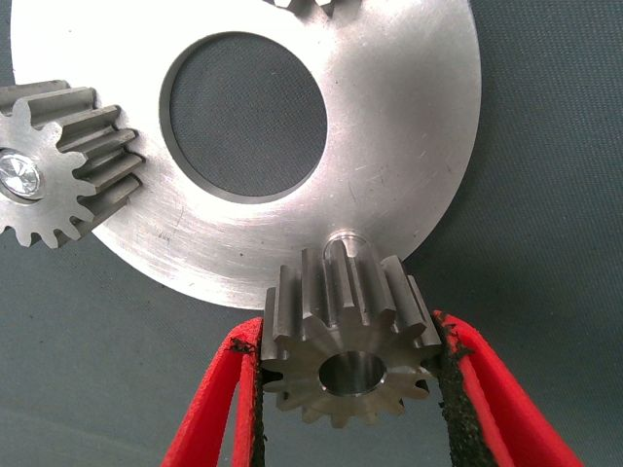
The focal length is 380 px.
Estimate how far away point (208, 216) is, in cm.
12.5
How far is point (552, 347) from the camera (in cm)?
15.3
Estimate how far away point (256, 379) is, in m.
0.076
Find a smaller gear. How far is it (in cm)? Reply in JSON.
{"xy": [348, 349], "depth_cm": 8.2}
